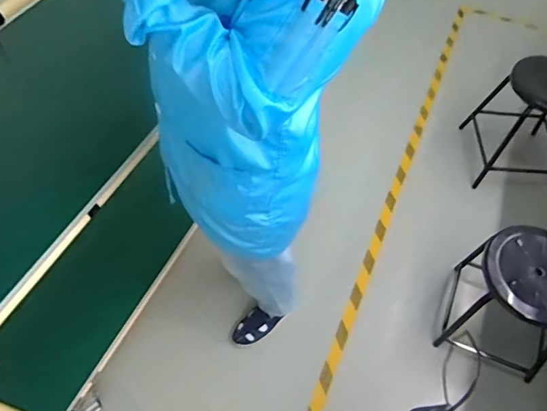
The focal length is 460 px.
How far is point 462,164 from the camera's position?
1.812 m

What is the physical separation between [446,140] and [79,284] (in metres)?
1.502

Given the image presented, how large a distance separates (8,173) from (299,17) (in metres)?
0.774

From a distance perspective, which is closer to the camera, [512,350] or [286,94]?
[286,94]

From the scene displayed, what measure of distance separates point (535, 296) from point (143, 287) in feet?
3.945

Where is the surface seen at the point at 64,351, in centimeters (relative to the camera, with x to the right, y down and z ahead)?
(-60.4, 42.8, 139.6)

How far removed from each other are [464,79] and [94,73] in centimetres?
167.1

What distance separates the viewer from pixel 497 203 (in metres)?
1.717

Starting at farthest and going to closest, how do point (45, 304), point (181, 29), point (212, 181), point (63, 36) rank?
point (45, 304) → point (63, 36) → point (212, 181) → point (181, 29)

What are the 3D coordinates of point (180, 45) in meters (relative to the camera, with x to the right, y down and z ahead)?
(-0.105, -0.186, 0.549)

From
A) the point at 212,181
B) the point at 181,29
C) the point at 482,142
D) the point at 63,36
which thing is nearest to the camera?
the point at 181,29

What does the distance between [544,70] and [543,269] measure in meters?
0.752

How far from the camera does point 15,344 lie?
1.296m

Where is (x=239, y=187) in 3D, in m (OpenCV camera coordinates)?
(-0.057, -0.032, 0.840)

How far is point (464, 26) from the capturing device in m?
2.274

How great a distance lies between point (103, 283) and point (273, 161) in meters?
0.927

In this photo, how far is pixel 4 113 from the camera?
98.4 cm

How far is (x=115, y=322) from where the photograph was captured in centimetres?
150.9

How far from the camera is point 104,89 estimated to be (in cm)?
105.5

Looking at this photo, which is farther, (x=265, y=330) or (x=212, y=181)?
(x=265, y=330)

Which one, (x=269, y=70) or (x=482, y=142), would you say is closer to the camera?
(x=269, y=70)

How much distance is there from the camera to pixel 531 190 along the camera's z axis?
1.717 metres
